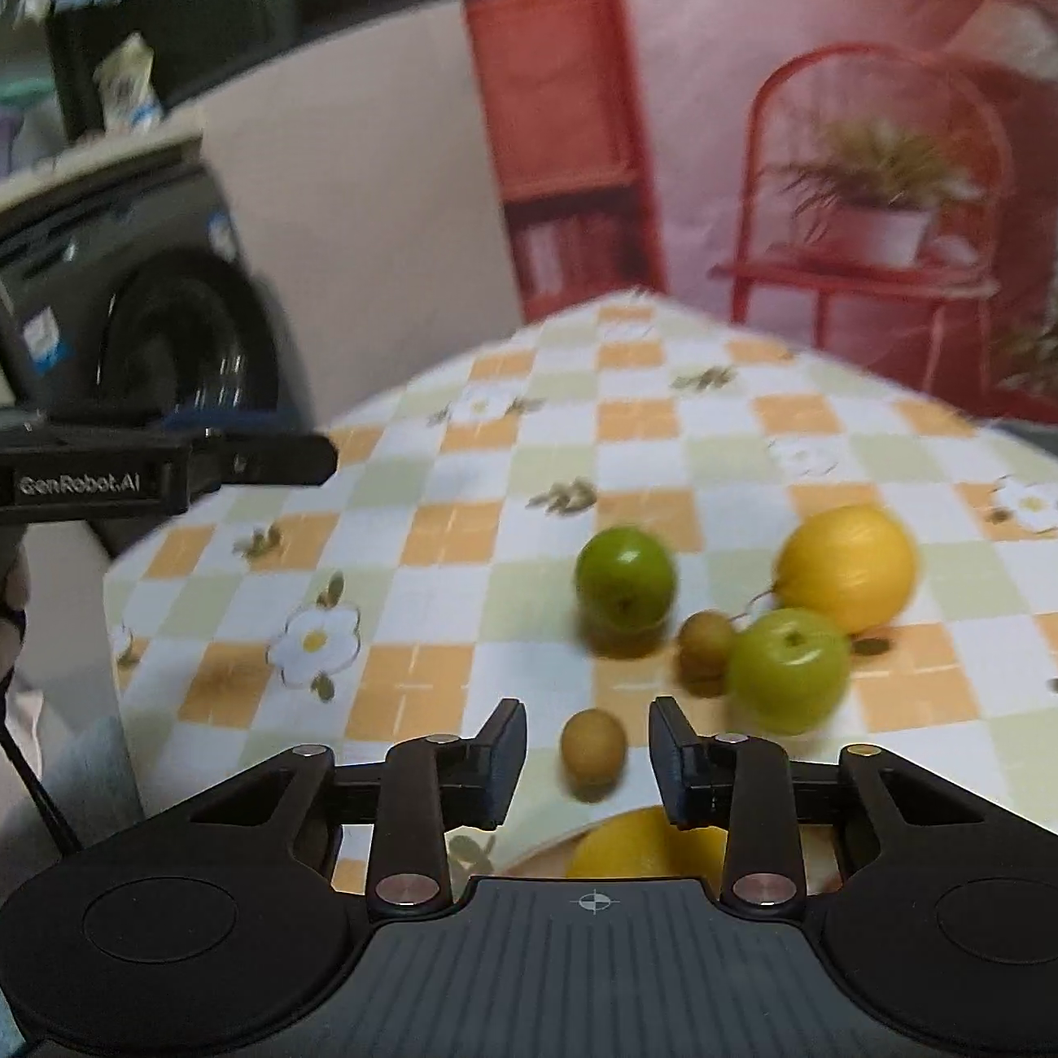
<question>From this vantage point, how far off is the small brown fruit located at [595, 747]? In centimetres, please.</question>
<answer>21 centimetres.</answer>
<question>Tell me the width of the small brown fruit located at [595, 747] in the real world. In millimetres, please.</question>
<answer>24 millimetres.</answer>
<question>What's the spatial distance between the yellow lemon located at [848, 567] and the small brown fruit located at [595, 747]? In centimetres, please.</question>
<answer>12 centimetres.</answer>
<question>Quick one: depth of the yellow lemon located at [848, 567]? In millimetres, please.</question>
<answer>224 millimetres.</answer>
